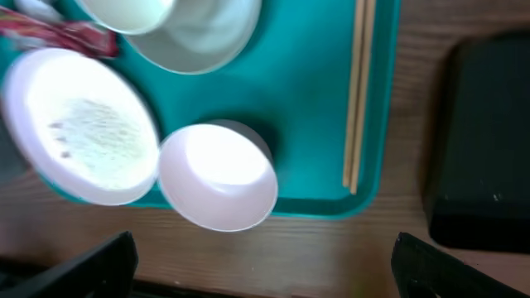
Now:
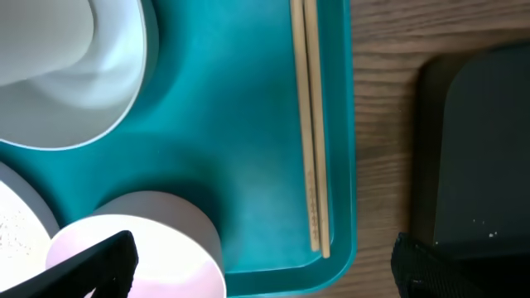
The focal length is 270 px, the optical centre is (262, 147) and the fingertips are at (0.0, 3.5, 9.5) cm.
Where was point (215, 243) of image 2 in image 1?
[273, 163]
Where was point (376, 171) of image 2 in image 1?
[404, 128]
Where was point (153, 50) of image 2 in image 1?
[255, 17]
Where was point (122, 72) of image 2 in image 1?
[226, 29]
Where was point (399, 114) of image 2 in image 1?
[429, 85]
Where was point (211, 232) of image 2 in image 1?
[271, 154]
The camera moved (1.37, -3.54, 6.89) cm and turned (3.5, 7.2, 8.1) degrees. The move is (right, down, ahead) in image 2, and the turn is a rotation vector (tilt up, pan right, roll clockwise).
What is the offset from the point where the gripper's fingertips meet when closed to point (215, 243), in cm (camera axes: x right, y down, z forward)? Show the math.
In image 1: (273, 163)
Lens distortion: small
With the camera's turn undone = (273, 163) rotated by (-3.5, -7.2, -8.1) degrees = (242, 180)
Disparity in y = 180 - 243 = -63 px
Pixels from centre = 180 - 147 = 33 px
Depth = (focal length * move down - pixels from centre * move ahead) / disparity = (270 * (-3.54) - 33 * 6.89) / (-63) = (-955.8 - 227.37) / (-63) = -1183.17 / (-63) = 18.8 cm
Right of the camera = (x - centre x) * depth / focal length = (215 - 262) * 18.8 / 270 = -3.3 cm
Down from the camera = (y - centre y) * depth / focal length = (243 - 147) * 18.8 / 270 = 6.7 cm
Offset = (right, down, depth) - fingertips = (-3.3, 6.7, 18.8) - (0.0, 3.5, 9.5) = (-3.3, 3.2, 9.3) cm
Would closing now pinch that exact spot? no
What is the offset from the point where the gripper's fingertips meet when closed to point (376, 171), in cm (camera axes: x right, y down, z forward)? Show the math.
In image 1: (404, 128)
Lens distortion: small
With the camera's turn undone = (404, 128) rotated by (-3.5, -7.2, -8.1) degrees = (360, 129)
Disparity in y = 129 - 171 = -42 px
Pixels from centre = 129 - 147 = -18 px
Depth = (focal length * move down - pixels from centre * move ahead) / disparity = (270 * (-3.54) - (-18) * 6.89) / (-42) = (-955.8 - (-124.02)) / (-42) = -831.78 / (-42) = 19.8 cm
Right of the camera = (x - centre x) * depth / focal length = (376 - 262) * 19.8 / 270 = 8.4 cm
Down from the camera = (y - centre y) * depth / focal length = (171 - 147) * 19.8 / 270 = 1.8 cm
Offset = (right, down, depth) - fingertips = (8.4, 1.8, 19.8) - (0.0, 3.5, 9.5) = (8.4, -1.7, 10.3) cm
Would closing now pinch that exact spot? no
